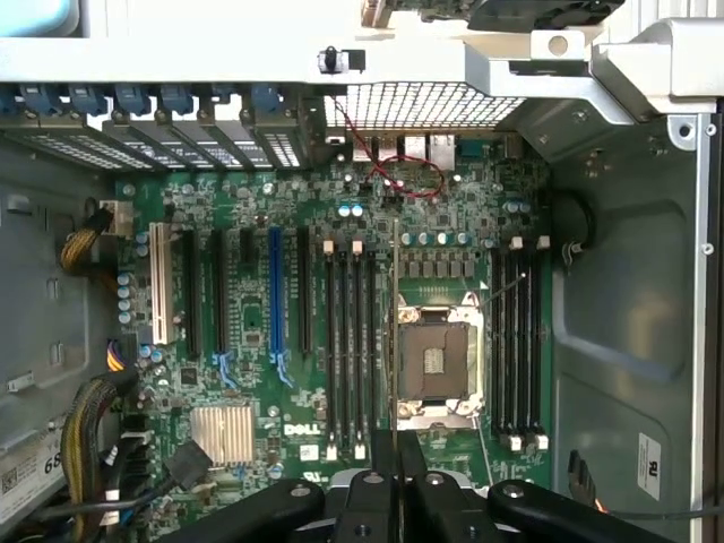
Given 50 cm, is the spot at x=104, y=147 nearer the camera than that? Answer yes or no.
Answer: yes
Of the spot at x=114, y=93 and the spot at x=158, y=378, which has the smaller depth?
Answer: The spot at x=114, y=93 is nearer the lens.
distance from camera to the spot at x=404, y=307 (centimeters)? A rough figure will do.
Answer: Depth: 33 cm.
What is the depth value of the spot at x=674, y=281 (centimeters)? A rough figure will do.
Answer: 21 cm, roughly.
